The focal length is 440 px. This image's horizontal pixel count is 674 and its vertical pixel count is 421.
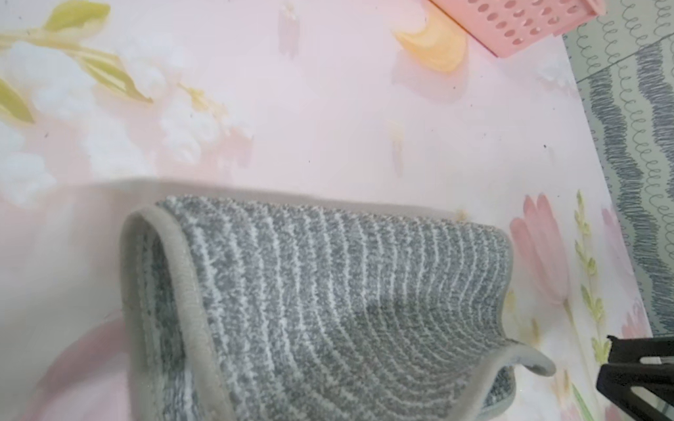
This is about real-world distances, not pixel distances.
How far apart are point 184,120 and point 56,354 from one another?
0.105 m

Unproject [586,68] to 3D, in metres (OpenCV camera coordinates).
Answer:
(0.342, -0.177, 0.684)

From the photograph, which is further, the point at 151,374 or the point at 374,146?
the point at 374,146

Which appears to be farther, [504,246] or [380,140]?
[504,246]

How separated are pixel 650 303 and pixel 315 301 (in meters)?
0.633

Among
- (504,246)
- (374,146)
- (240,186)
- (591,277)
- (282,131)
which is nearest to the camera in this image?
(240,186)

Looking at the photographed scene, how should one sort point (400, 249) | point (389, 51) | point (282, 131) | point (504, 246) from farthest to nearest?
1. point (504, 246)
2. point (389, 51)
3. point (400, 249)
4. point (282, 131)

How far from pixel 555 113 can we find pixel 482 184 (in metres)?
0.222

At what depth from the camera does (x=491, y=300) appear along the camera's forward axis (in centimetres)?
32.4

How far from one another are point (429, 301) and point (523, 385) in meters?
0.130

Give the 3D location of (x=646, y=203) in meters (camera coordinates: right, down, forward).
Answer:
(0.409, -0.002, 0.644)

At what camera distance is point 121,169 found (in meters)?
0.168

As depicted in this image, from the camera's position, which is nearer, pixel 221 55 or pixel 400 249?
pixel 221 55

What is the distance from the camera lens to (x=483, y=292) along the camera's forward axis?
1.040 feet

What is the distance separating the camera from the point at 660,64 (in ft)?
2.064

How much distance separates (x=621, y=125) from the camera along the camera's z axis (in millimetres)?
659

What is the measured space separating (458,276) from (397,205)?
0.060m

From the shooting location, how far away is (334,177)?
0.252 meters

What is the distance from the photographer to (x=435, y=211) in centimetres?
31.4

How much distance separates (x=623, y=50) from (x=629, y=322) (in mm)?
338

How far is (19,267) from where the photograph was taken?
0.134 m

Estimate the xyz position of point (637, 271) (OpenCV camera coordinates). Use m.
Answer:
(0.413, 0.085, 0.655)

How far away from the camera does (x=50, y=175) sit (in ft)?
0.490
